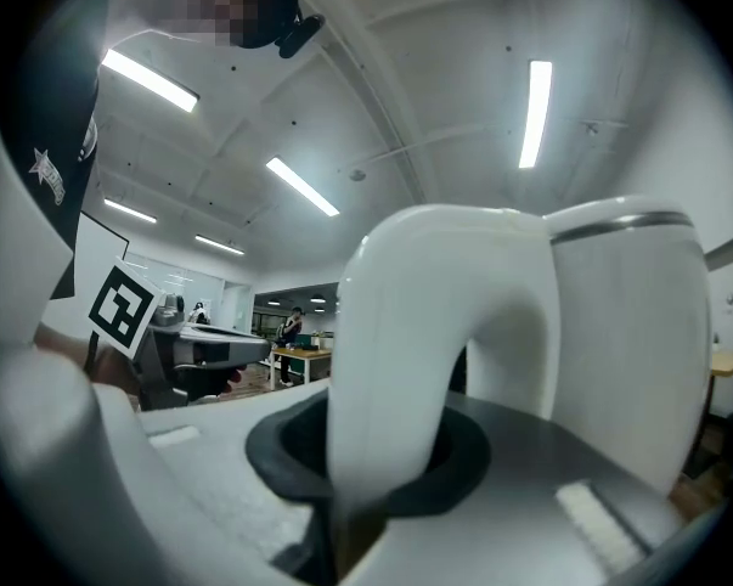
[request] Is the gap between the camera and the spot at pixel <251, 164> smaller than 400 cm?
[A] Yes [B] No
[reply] [A]
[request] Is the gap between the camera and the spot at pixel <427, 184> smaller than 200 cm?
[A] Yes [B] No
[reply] [B]
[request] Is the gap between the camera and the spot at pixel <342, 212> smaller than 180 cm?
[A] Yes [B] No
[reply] [B]
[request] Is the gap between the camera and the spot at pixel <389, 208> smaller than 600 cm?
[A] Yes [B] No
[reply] [A]
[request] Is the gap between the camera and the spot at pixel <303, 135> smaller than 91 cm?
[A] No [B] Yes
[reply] [A]
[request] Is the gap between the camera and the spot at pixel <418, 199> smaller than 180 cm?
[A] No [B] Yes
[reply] [A]
